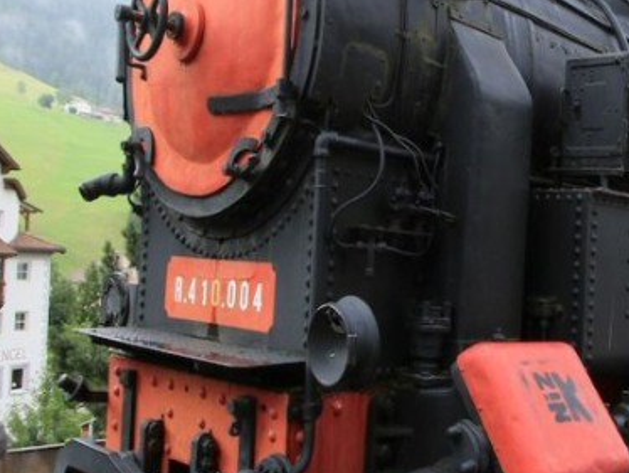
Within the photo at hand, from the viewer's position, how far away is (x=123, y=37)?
440 centimetres

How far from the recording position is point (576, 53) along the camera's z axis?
5.01 m

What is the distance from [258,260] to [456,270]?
0.79 meters

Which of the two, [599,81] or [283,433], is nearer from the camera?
[283,433]

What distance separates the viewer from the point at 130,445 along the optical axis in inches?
166

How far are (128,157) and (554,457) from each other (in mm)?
2507

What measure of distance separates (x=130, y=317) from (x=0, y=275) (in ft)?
117

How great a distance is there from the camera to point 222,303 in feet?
13.2

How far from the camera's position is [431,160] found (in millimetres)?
3864

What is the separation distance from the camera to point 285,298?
146 inches

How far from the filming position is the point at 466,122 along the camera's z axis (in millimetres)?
3810

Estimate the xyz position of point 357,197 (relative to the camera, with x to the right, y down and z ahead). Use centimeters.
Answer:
(16, -15, 355)

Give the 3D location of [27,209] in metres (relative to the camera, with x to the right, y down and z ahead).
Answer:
(-11.39, -1.12, 38.52)

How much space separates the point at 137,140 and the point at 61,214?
64008 millimetres

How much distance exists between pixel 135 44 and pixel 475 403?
7.07 ft

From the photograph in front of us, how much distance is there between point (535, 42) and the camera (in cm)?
461

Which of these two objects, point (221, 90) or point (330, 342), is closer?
point (330, 342)

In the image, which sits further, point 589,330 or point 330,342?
point 589,330

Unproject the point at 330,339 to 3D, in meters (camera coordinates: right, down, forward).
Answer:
(0.05, 0.34, 3.22)

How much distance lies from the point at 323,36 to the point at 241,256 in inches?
39.7

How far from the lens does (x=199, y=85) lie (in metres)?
3.93
